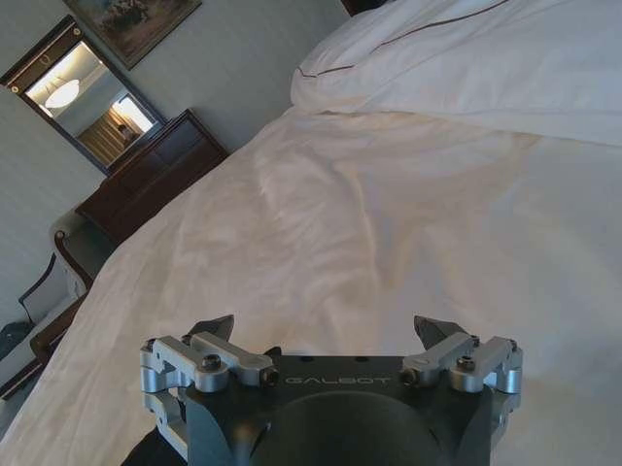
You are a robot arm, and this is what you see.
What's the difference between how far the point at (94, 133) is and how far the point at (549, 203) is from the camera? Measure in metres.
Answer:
2.84
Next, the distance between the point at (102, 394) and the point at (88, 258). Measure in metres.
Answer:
2.72
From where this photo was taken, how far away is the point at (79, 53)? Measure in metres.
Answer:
2.92
